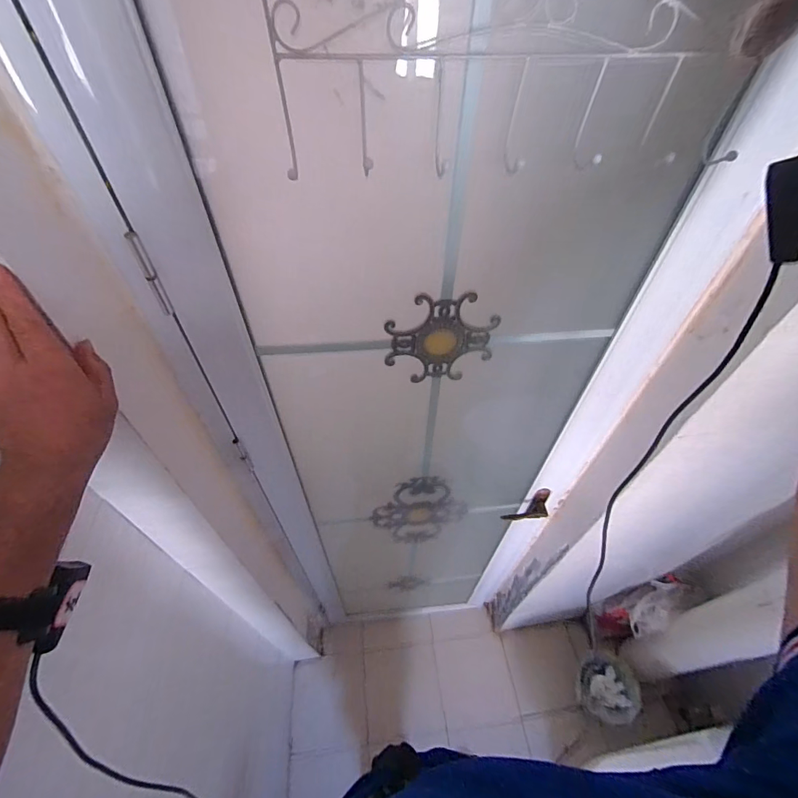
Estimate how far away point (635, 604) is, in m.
1.443
